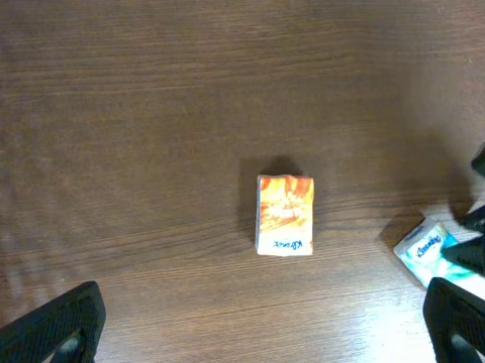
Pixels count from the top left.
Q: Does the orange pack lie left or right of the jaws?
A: right
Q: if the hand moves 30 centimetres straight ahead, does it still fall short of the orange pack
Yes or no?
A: no
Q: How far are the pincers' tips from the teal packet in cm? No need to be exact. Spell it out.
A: twenty-eight centimetres
